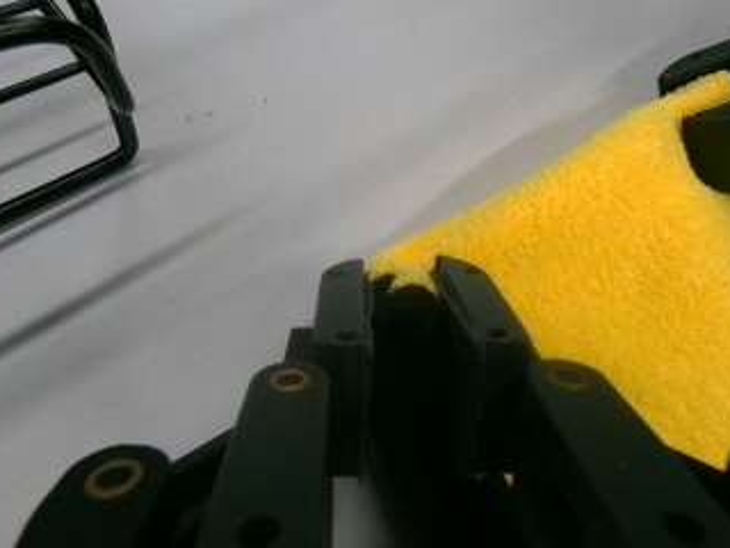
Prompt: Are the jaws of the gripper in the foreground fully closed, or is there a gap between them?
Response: There is a small gap between the jaws, so the gripper is partly open.

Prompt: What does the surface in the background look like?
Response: It is a plain, smooth, light grey or whitish surface with some shadows on it.

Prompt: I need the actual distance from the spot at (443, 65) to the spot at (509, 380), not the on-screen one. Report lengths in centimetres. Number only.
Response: 11.7

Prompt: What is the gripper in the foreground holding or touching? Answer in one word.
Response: Cloth

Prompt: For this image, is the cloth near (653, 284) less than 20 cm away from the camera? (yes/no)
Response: Yes

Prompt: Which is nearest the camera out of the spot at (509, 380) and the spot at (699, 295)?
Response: spot at (509, 380)

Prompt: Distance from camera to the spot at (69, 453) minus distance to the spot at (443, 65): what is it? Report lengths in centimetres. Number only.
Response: -6.4

